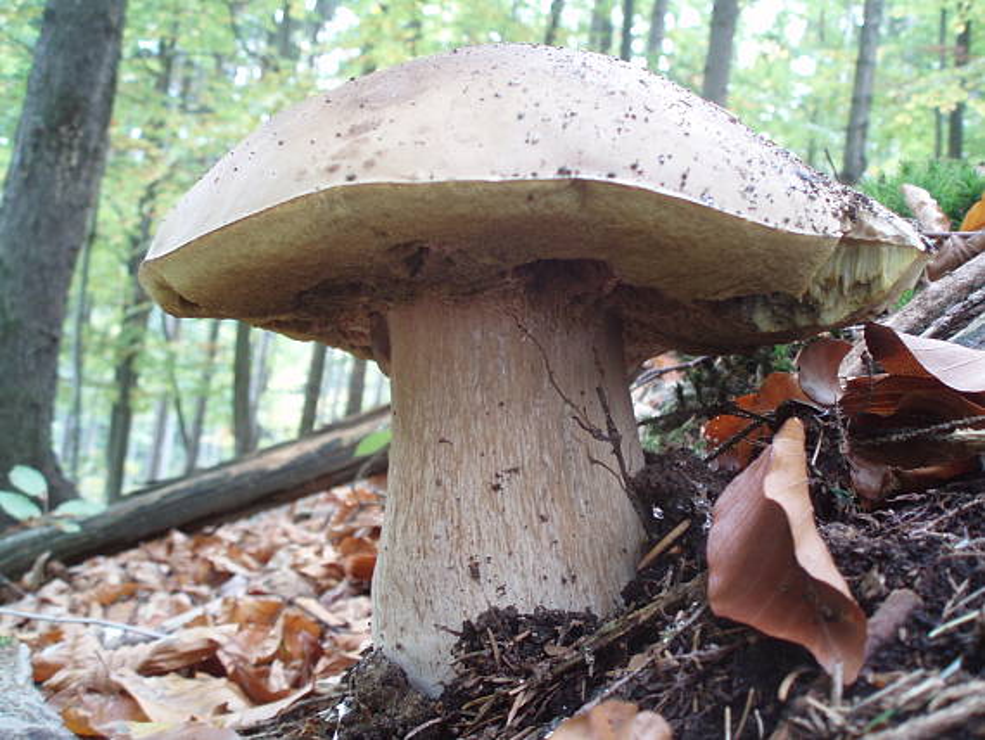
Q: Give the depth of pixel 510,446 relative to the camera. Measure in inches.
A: 11.9 in
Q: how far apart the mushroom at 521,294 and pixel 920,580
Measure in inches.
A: 5.4 in
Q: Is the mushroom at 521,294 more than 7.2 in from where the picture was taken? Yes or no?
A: yes
